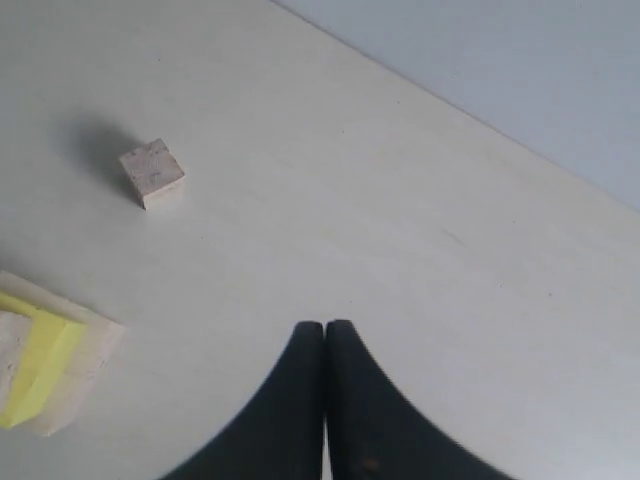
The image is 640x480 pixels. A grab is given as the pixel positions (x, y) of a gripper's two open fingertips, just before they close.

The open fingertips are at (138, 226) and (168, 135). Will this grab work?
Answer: Yes

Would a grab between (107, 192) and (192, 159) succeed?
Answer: Yes

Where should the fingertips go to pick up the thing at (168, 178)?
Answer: [[119, 195], [185, 164]]

